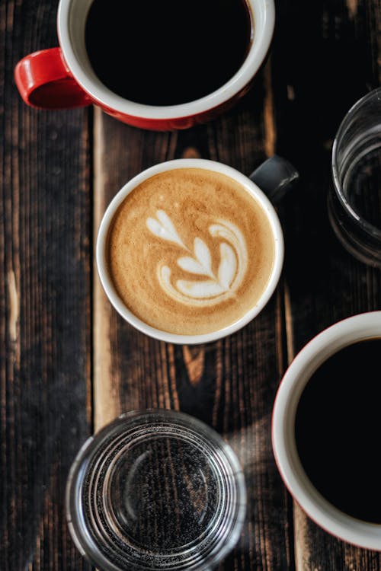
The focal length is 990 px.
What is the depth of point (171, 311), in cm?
49.2
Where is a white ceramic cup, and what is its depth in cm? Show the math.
Pixel: (250, 189)
Endpoints: (116, 308), (288, 174)
Size in the image = sqrt((288 - 116)^2 + (308 - 174)^2) = 218 px
Real size ≈ 10.7 cm
Depth = focal length * real size / size in the image = 990 * 10.7 / 218 = 48.6 cm
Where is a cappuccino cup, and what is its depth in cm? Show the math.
Pixel: (193, 248)
Endpoints: (117, 311), (292, 167)
Size in the image = sqrt((292 - 117)^2 + (311 - 167)^2) = 227 px
Real size ≈ 11.3 cm
Depth = focal length * real size / size in the image = 990 * 11.3 / 227 = 49.3 cm
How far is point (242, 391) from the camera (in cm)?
51.1
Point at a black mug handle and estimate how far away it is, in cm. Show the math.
Pixel: (275, 177)
Endpoints: (260, 189), (291, 164)
Size in the image = sqrt((291 - 260)^2 + (189 - 164)^2) = 40 px
Real size ≈ 1.9 cm
Depth = focal length * real size / size in the image = 990 * 1.9 / 40 = 47.0 cm
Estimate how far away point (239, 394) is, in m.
0.512
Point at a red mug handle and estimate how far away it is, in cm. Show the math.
Pixel: (49, 81)
Endpoints: (18, 62), (84, 106)
Size in the image = sqrt((84 - 18)^2 + (106 - 62)^2) = 79 px
Real size ≈ 3.8 cm
Depth = focal length * real size / size in the image = 990 * 3.8 / 79 = 47.6 cm
